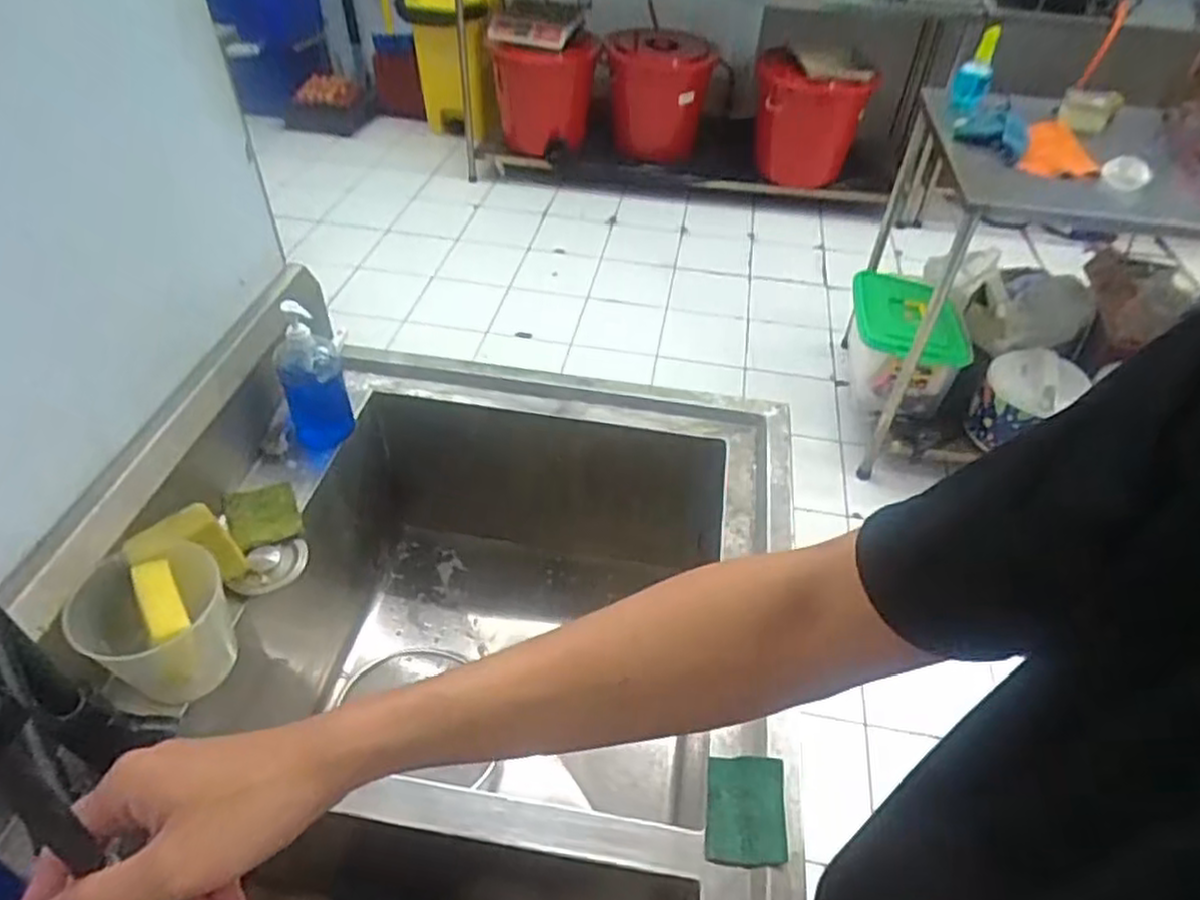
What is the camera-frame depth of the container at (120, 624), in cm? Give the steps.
Edge pixels: (61, 626), (234, 626)
Actual size parallel to the image plane: about 16.3 cm
Size in pixels = 234 - 61 = 173 px
Focal length: about 730 px
Distance from the camera = focal length * actual size / size in pixels = 730 * 16.3 / 173 = 68.8 cm
